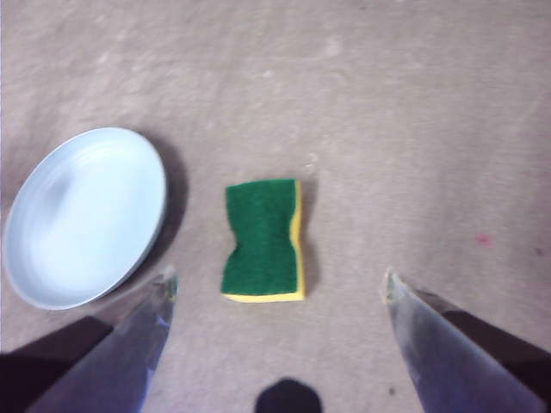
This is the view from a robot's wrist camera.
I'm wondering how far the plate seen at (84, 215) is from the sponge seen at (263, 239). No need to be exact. about 23 centimeters
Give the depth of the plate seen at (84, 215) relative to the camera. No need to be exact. about 43 centimeters
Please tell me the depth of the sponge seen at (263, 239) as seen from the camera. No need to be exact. about 32 centimeters
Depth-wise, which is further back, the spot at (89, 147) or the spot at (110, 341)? the spot at (89, 147)
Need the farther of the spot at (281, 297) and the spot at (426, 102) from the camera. the spot at (426, 102)
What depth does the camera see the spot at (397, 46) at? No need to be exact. about 39 centimeters
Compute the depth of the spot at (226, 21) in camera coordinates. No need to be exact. about 48 centimeters
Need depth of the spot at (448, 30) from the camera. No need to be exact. about 38 centimeters
